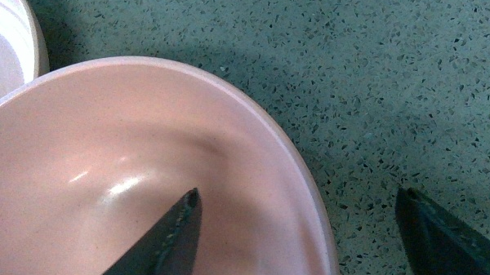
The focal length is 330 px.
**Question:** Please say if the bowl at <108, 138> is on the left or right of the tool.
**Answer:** Left.

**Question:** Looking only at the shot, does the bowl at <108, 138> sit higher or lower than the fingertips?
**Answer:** Higher.

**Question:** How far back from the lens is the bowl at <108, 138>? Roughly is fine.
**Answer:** About 0.13m.

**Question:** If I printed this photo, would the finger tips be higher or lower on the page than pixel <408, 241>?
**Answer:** Higher.

